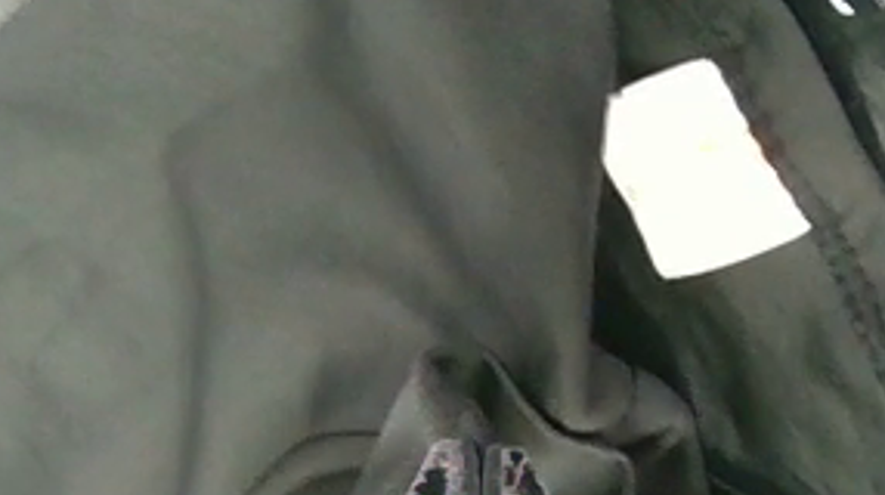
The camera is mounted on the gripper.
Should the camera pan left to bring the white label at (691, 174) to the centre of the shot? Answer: No.
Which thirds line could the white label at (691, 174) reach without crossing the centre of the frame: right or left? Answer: Right.
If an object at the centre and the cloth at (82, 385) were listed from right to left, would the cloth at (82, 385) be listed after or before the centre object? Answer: After.
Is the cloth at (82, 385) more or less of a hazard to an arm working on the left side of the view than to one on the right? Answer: More.
